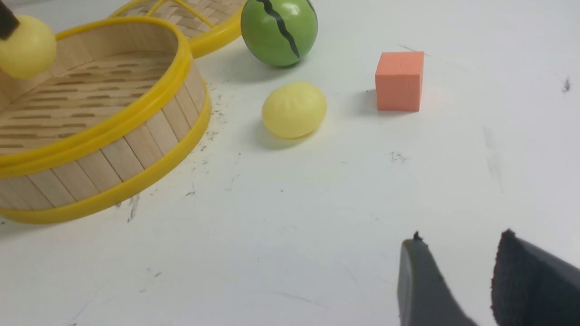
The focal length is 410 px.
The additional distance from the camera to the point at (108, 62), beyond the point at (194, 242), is 6.1 inches.
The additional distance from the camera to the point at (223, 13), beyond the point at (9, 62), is 4.4 inches.
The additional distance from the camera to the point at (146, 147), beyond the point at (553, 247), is 3.8 inches.
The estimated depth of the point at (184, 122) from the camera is 13.4 inches.
